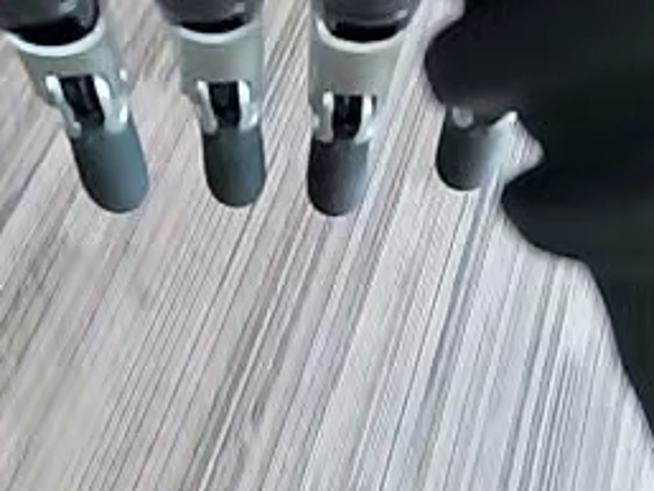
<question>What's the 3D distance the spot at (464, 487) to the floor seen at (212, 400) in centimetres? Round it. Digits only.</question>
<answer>25</answer>
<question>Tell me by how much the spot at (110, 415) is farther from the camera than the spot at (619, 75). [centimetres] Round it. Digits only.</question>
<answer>57</answer>
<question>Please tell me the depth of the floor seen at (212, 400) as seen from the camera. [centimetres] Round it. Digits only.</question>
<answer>67</answer>
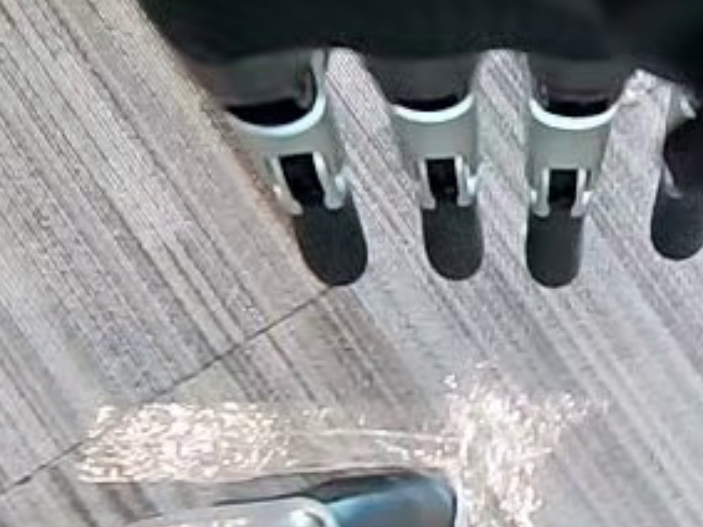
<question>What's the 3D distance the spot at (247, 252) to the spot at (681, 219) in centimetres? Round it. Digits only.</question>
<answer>48</answer>
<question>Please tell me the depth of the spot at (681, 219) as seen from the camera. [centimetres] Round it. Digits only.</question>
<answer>17</answer>
